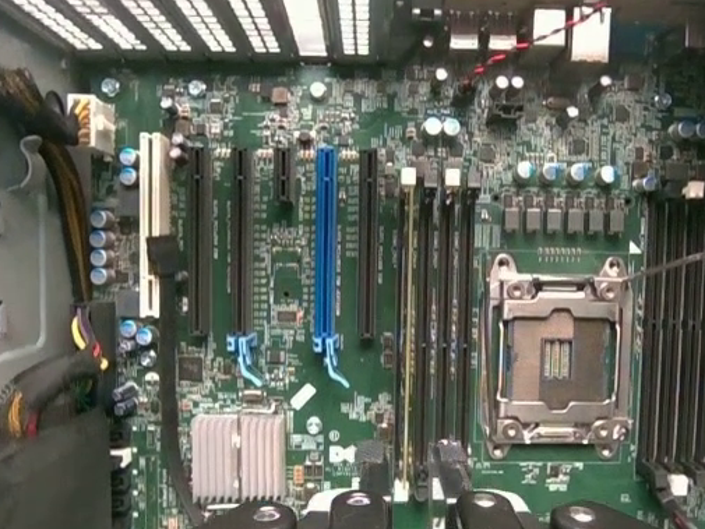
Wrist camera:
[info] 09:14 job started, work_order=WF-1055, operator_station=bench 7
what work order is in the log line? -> the work order is WF-1055.
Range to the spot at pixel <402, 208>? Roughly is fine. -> about 267 mm
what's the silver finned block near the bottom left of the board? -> it's a heatsink.
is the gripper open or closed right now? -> the gripper is open, with a gap between its two fingers.
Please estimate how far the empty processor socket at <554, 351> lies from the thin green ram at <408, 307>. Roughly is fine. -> about 77 mm
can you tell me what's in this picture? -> it's a top-down view inside a computer case, showing a green motherboard with expansion slots, memory slots, a cpu socket and some cables, with gripper fingers at the bottom edge.
